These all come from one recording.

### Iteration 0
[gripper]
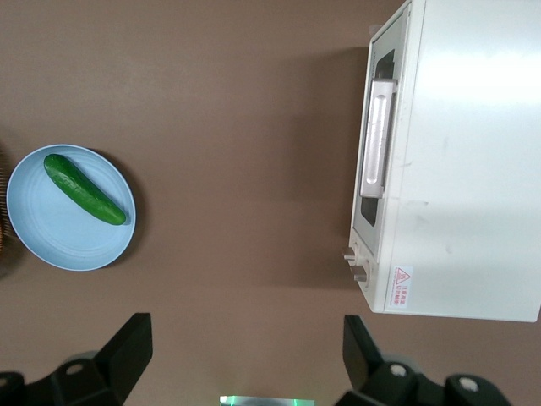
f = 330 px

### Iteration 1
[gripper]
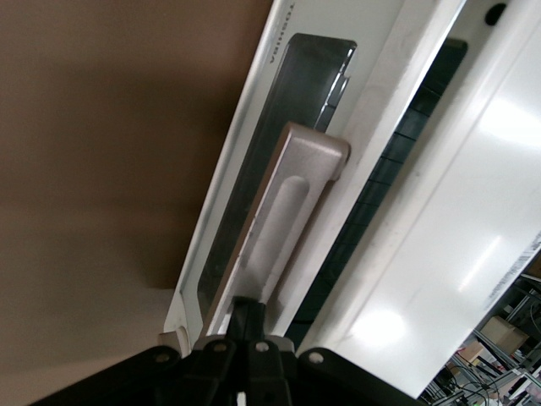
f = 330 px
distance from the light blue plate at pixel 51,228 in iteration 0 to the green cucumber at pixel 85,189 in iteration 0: 12.2 centimeters
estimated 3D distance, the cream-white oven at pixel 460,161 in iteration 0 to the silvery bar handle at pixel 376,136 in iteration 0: 9.4 centimeters
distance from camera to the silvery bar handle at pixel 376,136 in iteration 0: 36.9 centimeters
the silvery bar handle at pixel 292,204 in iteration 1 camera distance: 13.3 centimeters
